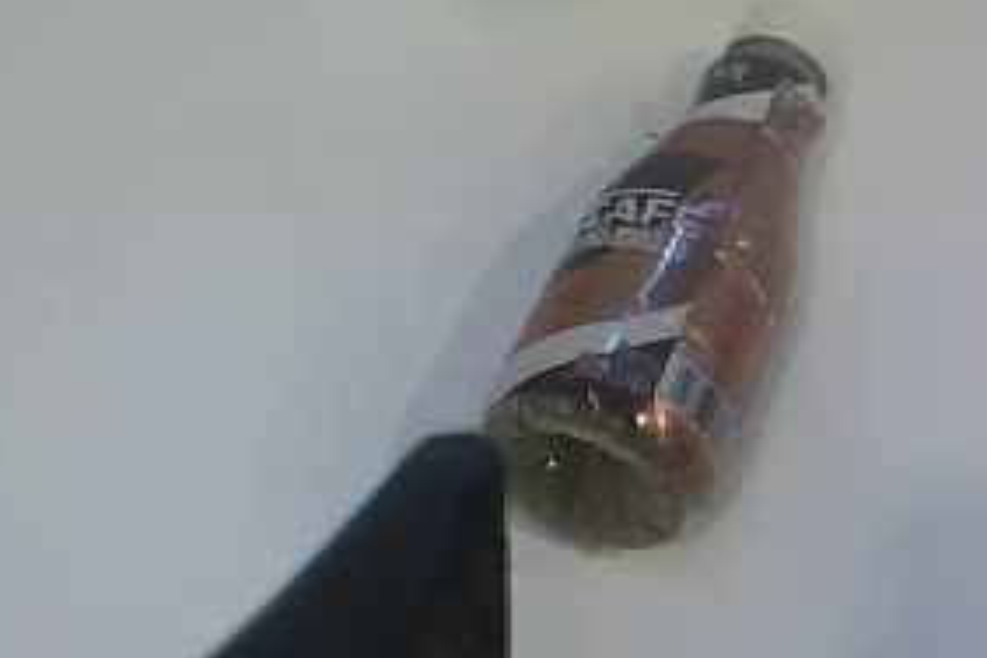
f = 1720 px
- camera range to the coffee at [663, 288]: 0.41 metres
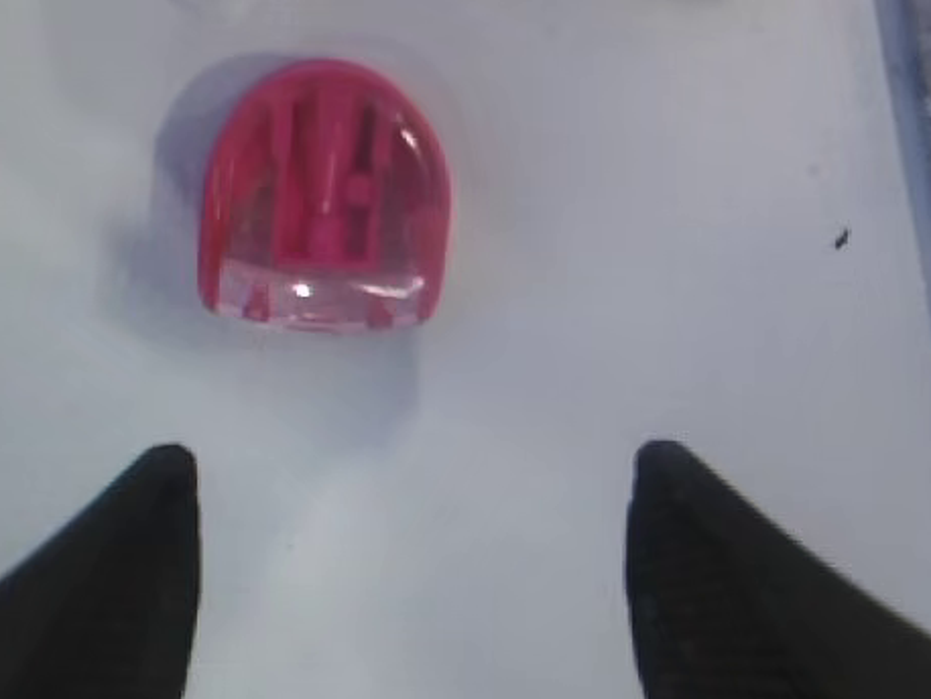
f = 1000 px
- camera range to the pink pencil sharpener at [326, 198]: 0.14 metres
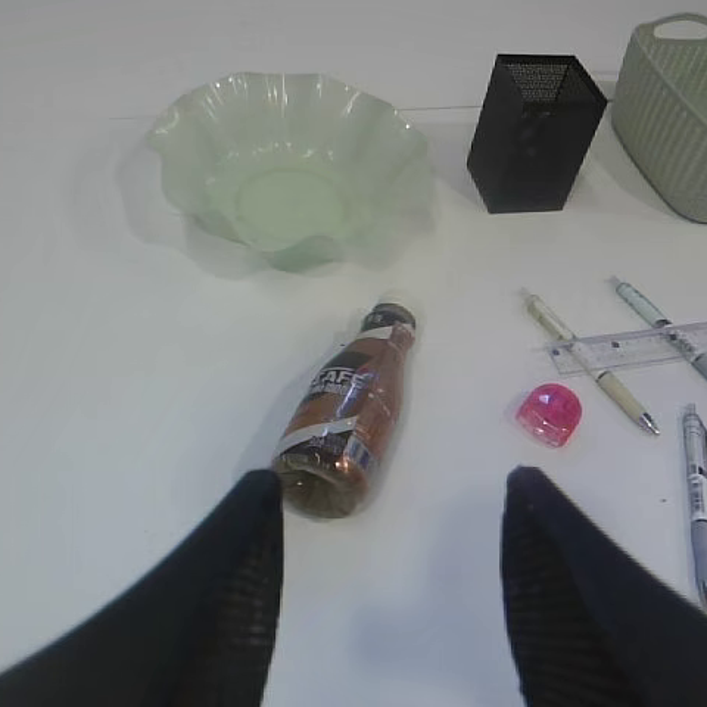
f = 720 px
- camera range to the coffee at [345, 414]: 0.40 metres
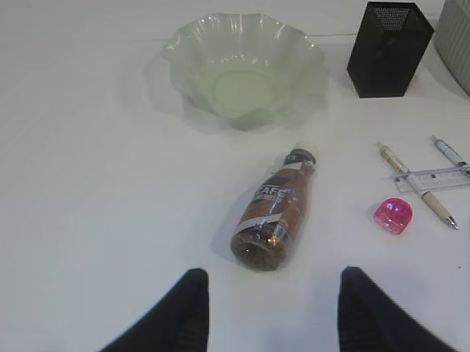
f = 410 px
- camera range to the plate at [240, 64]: 0.62 metres
